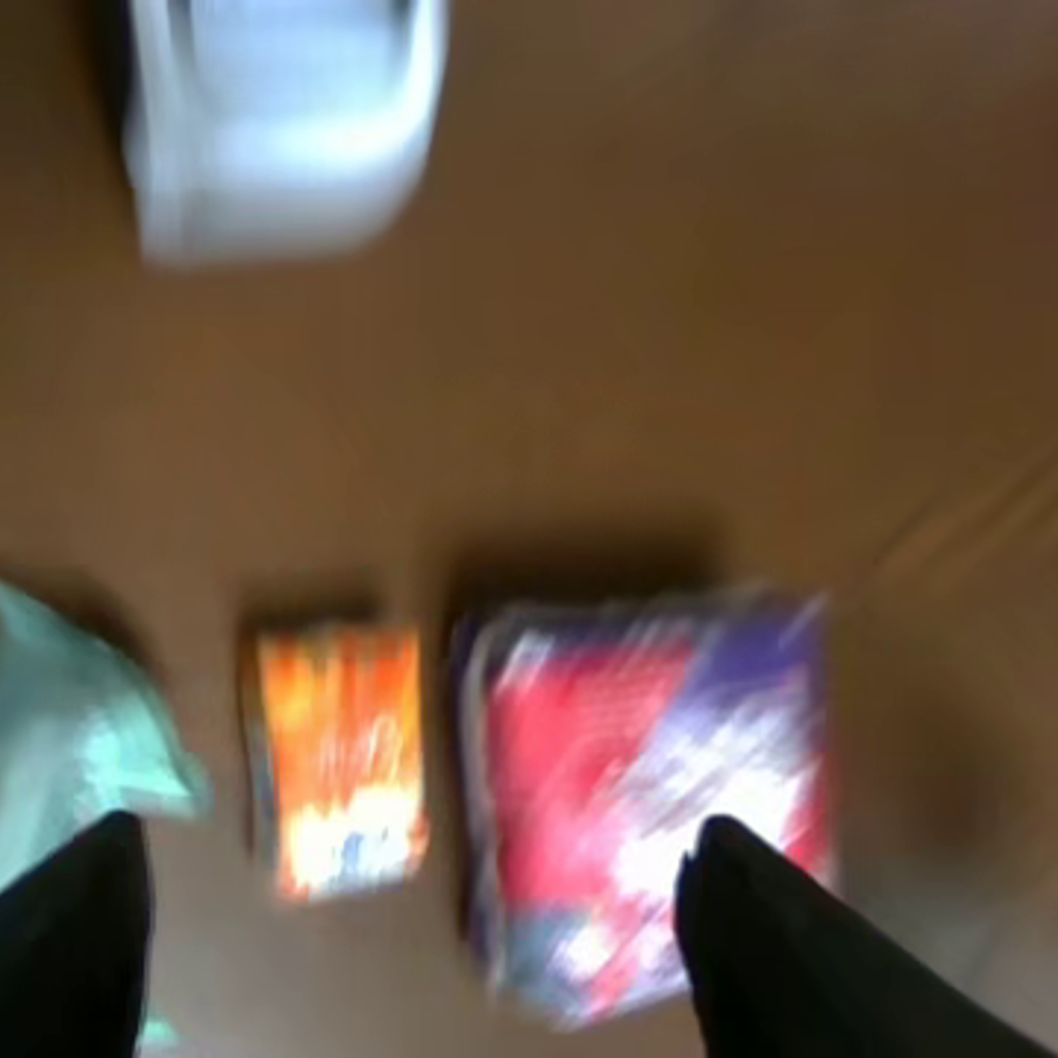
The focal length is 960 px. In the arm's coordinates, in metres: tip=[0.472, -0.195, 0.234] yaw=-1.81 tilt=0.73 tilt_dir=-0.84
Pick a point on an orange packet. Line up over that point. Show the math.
Orange packet: at (333, 680)
Where the gripper would land: (91, 728)
Error right in the image ≈ 0.078 m
Error up in the image ≈ 0.013 m
Image right, in the arm's axes = (cos(yaw), sin(yaw)) = (cos(-1.81), sin(-1.81)) = (-0.237, -0.972)
Image up, in the arm's axes = (-sin(yaw), cos(yaw)) = (0.972, -0.237)
Move = error right * image right + error up * image up = 0.078 * (-0.237, -0.972) + 0.013 * (0.972, -0.237) = (-0.006, -0.079) m
Goal = tip + move = (0.472, -0.195) + (-0.006, -0.079) = (0.466, -0.274) m
Length of the move = sqrt((-0.006)^2 + (-0.079)^2) = 0.079 m
Already lined up (within 0.02 m)? 0.079 >= 0.02, so no
